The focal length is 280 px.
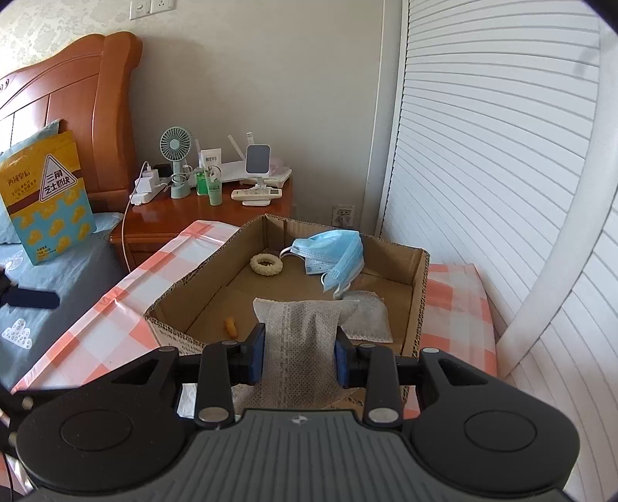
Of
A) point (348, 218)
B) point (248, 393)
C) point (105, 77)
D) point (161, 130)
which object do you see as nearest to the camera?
point (248, 393)

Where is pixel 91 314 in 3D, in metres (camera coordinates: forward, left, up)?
(0.350, 0.319, -0.075)

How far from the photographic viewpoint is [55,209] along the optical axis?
0.539 m

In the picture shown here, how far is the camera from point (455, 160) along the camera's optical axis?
50.8 cm

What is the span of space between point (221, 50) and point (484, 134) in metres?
0.805

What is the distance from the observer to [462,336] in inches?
13.07

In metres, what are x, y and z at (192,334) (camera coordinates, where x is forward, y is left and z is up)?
(0.317, 0.127, -0.082)

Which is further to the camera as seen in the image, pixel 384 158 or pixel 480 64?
pixel 384 158

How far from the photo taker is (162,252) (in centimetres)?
47.8

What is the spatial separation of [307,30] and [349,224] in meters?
0.743

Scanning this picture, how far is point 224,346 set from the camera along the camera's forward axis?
0.310 feet

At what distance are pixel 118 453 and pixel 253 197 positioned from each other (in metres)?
0.750

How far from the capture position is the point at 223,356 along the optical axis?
0.086 meters

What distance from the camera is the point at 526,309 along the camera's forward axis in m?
0.276

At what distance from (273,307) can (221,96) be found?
2.996 ft

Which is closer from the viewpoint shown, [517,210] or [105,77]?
[517,210]

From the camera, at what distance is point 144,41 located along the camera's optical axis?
2.118 ft

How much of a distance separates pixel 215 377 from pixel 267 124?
95.1cm

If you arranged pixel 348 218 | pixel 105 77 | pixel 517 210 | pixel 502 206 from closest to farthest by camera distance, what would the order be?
pixel 517 210 < pixel 502 206 < pixel 105 77 < pixel 348 218

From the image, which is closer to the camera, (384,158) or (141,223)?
(141,223)

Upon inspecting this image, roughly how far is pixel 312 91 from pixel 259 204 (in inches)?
17.04

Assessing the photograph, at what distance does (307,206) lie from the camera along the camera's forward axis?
107.5cm

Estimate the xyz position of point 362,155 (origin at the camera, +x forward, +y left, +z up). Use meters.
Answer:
(0.947, -0.221, 0.388)
